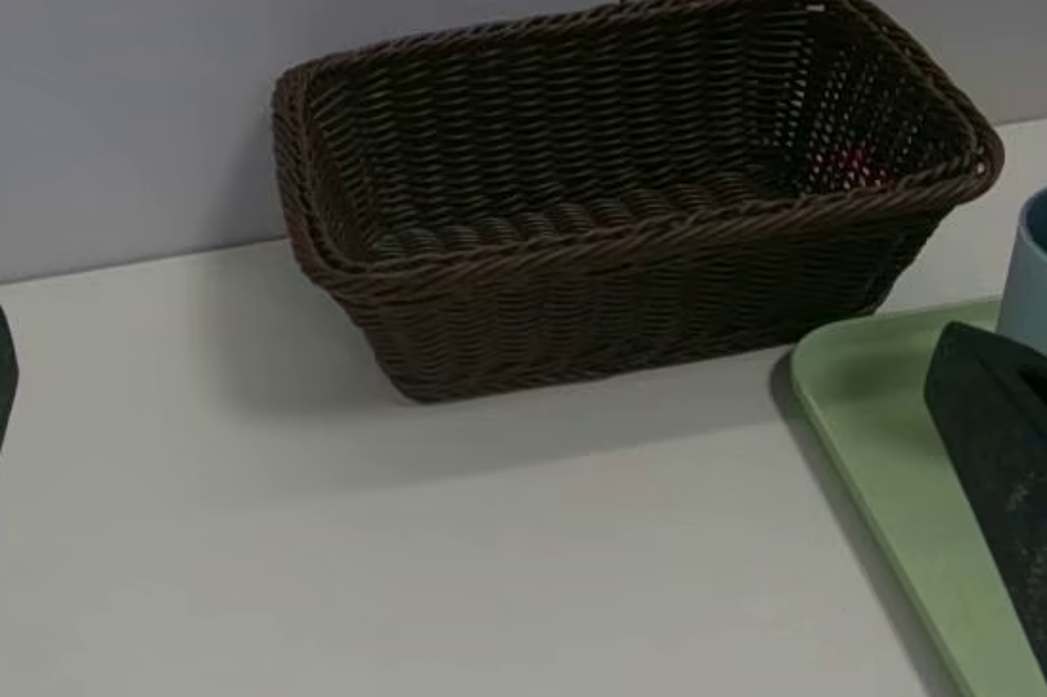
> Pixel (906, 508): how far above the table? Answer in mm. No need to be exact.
0 mm.
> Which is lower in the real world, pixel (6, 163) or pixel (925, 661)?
Pixel (925, 661).
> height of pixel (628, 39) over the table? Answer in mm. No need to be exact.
91 mm.
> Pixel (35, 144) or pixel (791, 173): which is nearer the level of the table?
Pixel (791, 173).
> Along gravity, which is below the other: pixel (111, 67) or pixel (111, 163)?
Pixel (111, 163).
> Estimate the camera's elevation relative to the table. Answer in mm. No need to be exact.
376 mm.
